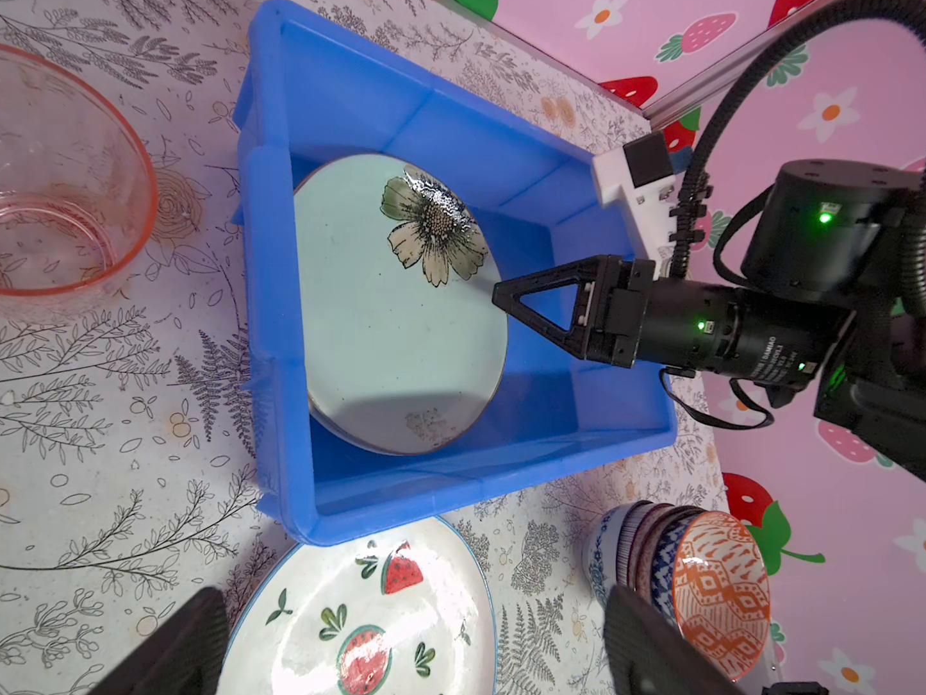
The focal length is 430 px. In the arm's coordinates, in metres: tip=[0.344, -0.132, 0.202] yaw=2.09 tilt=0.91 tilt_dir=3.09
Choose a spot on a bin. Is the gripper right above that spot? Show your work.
Bin: at (274, 294)
Going straight down, the gripper lands at: (220, 535)
Gap right in the picture ≈ -0.010 m (measured parallel to the ground, though from here the point appears right of the landing spot)
Gap up in the picture ≈ 0.100 m
Picture right, in the arm's axes = (cos(yaw), sin(yaw)) = (cos(2.09), sin(2.09)) = (-0.496, 0.868)
Picture up, in the arm's axes = (-sin(yaw), cos(yaw)) = (-0.868, -0.496)
Move = gap right · picture right + gap up · picture up = -0.010 · (-0.496, 0.868) + 0.100 · (-0.868, -0.496) = (-0.082, -0.058) m
Goal = tip + move = (0.344, -0.132) + (-0.082, -0.058) = (0.262, -0.190) m
Distance to move = √((-0.082)² + (-0.058)²) = 0.100 m
Lined up (within 0.02 m)? 0.100 ≥ 0.02, so no
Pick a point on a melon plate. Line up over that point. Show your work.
Melon plate: at (354, 647)
Going straight down, the gripper lands at: (220, 535)
Gap right in the picture ≈ 0.087 m
Gap up in the picture ≈ -0.069 m
Picture right, in the arm's axes = (cos(yaw), sin(yaw)) = (cos(2.09), sin(2.09)) = (-0.496, 0.868)
Picture up, in the arm's axes = (-sin(yaw), cos(yaw)) = (-0.868, -0.496)
Move = gap right · picture right + gap up · picture up = 0.087 · (-0.496, 0.868) + (-0.069) · (-0.868, -0.496) = (0.017, 0.110) m
Goal = tip + move = (0.344, -0.132) + (0.017, 0.110) = (0.361, -0.022) m
Distance to move = √(0.017² + 0.110²) = 0.111 m
Lined up already (within 0.02 m)? 0.111 ≥ 0.02, so no
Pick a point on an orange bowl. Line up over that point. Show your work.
Orange bowl: at (721, 594)
Going straight down, the gripper lands at: (220, 535)
Gap right in the picture ≈ 0.411 m
Gap up in the picture ≈ -0.065 m
Picture right, in the arm's axes = (cos(yaw), sin(yaw)) = (cos(2.09), sin(2.09)) = (-0.496, 0.868)
Picture up, in the arm's axes = (-sin(yaw), cos(yaw)) = (-0.868, -0.496)
Move = gap right · picture right + gap up · picture up = 0.411 · (-0.496, 0.868) + (-0.065) · (-0.868, -0.496) = (-0.147, 0.389) m
Goal = tip + move = (0.344, -0.132) + (-0.147, 0.389) = (0.197, 0.257) m
Distance to move = √((-0.147)² + 0.389²) = 0.416 m
Lined up already (within 0.02 m)? 0.416 ≥ 0.02, so no
